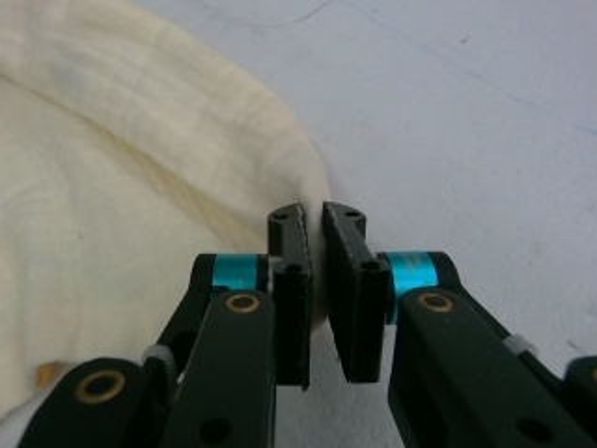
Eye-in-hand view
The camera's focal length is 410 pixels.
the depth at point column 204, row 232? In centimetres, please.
11.0 cm, roughly.
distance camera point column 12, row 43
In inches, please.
The depth is 6.0 in.
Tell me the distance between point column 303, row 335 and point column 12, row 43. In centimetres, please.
~16.6 cm
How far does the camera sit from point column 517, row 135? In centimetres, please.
13.8 cm from the camera.
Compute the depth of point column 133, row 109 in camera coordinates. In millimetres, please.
I'd estimate 132 mm.
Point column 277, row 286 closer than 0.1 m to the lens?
yep
